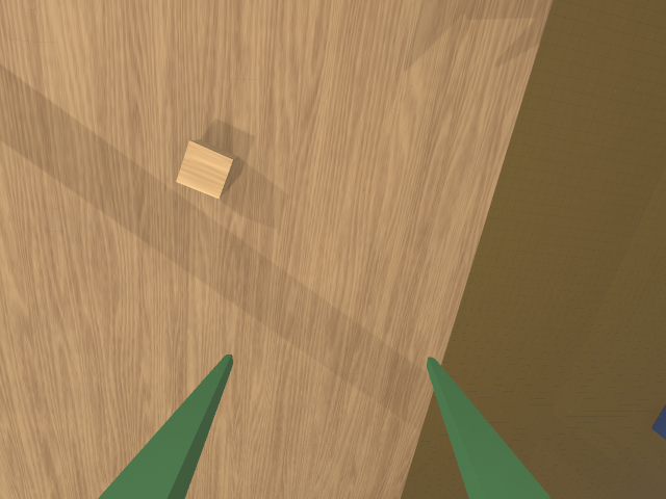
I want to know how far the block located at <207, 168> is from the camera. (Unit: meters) 0.289 m
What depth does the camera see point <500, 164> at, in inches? 14.5 in
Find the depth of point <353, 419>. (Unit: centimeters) 46.6 cm
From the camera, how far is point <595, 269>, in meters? 1.233 m
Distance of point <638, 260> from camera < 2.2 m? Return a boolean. true
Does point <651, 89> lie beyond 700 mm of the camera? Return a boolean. true
